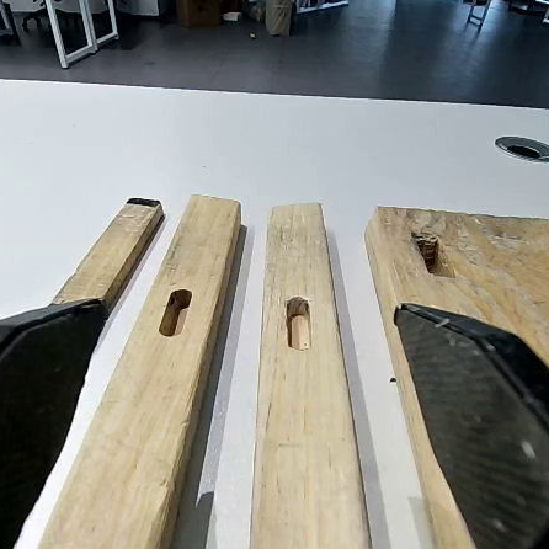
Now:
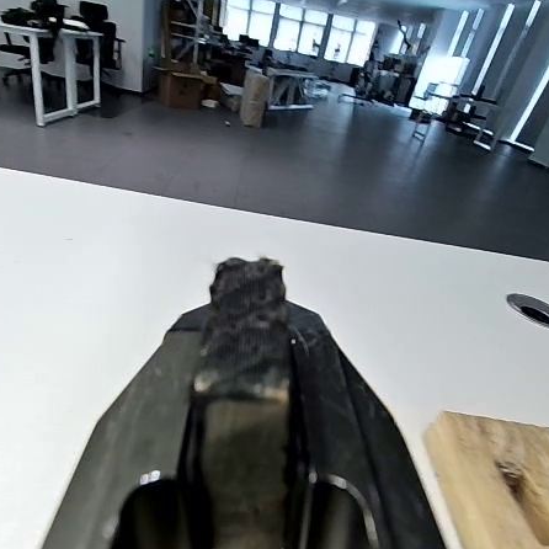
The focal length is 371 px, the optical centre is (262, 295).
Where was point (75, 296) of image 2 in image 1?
[80, 161]
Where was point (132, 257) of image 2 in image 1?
[128, 133]
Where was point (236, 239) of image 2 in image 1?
[226, 113]
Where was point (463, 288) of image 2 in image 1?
[451, 135]
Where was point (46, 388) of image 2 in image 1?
[58, 216]
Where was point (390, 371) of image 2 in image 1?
[351, 197]
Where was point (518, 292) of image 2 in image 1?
[511, 135]
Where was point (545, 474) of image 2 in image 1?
[458, 239]
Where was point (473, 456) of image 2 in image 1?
[393, 230]
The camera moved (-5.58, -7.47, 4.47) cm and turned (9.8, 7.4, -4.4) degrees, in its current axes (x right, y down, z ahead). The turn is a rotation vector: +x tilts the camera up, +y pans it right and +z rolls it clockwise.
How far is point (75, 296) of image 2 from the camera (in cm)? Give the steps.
Same point in image 1: (80, 161)
Lens distortion: small
Corrected for the turn = (80, 161) rotated by (-9.8, -7.4, 4.4) degrees = (36, 207)
Shift in y = 207 - 296 = -89 px
Pixels from centre = 207 - 295 = -88 px
Depth = (focal length * move down - pixels from centre * move ahead) / shift = (371 * (-7.47) - (-88) * 4.47) / (-89) = (-2771.37 - (-393.36)) / (-89) = -2378.01 / (-89) = 26.7 cm
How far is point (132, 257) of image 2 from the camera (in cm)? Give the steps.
Same point in image 1: (128, 133)
Lens distortion: small
Corrected for the turn = (128, 133) rotated by (-9.8, -7.4, 4.4) degrees = (92, 186)
Shift in y = 186 - 257 = -71 px
Pixels from centre = 186 - 295 = -109 px
Depth = (focal length * move down - pixels from centre * move ahead) / shift = (371 * (-7.47) - (-109) * 4.47) / (-71) = (-2771.37 - (-487.23)) / (-71) = -2284.14 / (-71) = 32.2 cm
